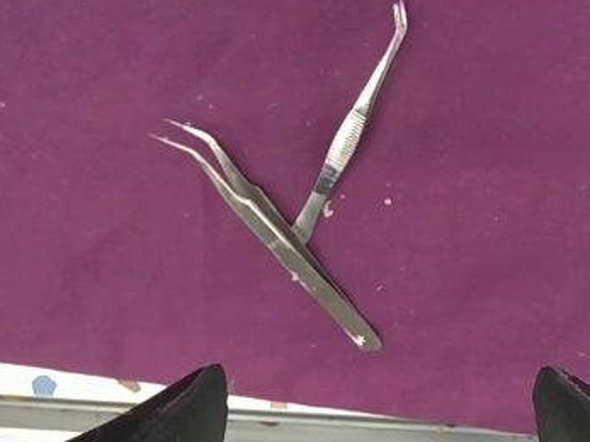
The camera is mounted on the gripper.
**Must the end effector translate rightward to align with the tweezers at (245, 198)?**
No

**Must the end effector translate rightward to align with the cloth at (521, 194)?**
Yes

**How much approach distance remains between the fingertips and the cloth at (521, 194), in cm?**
About 10.2 cm

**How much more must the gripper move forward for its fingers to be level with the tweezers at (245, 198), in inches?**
About 4.2 in

